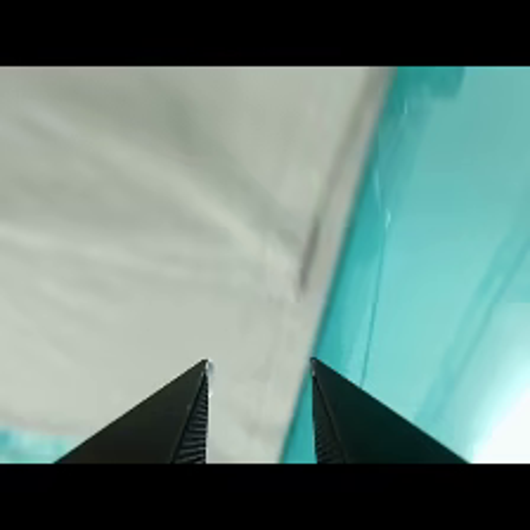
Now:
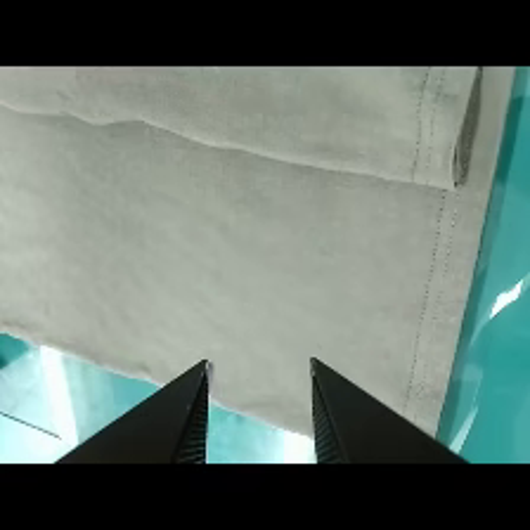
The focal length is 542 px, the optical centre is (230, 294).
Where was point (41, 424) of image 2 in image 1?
out of view
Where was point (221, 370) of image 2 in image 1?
[89, 410]
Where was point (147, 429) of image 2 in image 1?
on the gripper
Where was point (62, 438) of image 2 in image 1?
out of view
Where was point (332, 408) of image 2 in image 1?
on the gripper
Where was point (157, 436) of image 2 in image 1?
on the gripper
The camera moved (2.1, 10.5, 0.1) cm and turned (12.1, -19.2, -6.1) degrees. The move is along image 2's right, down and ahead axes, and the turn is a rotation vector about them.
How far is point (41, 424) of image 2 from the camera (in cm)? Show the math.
Match in image 1: out of view, so can't triangulate
Depth ≈ 52.4 cm
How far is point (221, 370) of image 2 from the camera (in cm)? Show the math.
Match in image 1: (89, 410)
Lens distortion: small
Corrected for the turn = (89, 410) rotated by (-12.1, 19.2, 6.1) degrees = (253, 525)
Parallax in y = 525 - 370 = 155 px
Pixels from centre = 525 - 294 = 231 px
Depth = (focal length × move down - pixels from centre × move ahead) / parallax = (542 × 10.5 - 231 × 0.1) / 155 = (5691 - 23.1) / 155 = 5667.9 / 155 = 36.6 cm
